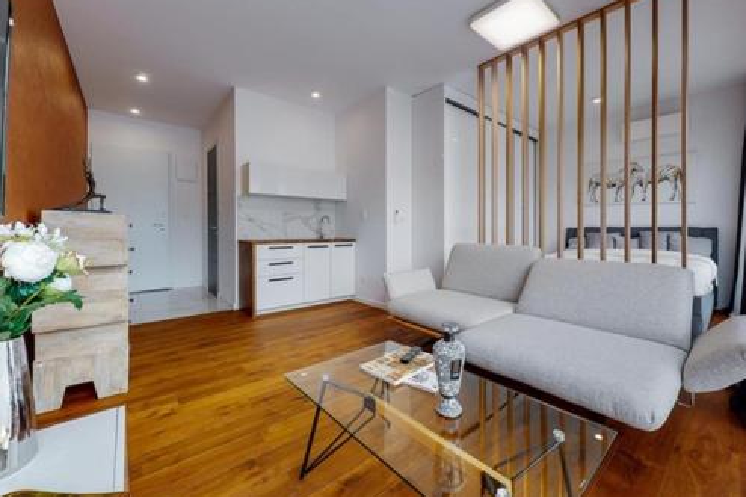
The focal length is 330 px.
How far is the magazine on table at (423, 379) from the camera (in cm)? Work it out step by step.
Endpoints: (404, 384), (437, 384)
Actual size ≈ 13.9 cm
Size in pixels = 437 - 404 = 33 px
Distance from the camera = focal length × actual size / size in pixels = 330 × 13.9 / 33 = 139.0 cm
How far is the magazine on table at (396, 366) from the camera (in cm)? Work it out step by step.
Endpoints: (360, 367), (433, 360)
Actual size ≈ 33.9 cm
Size in pixels = √((433 - 360)² + (367 - 360)²) = 73 px
Distance from the camera = focal length × actual size / size in pixels = 330 × 33.9 / 73 = 153.2 cm
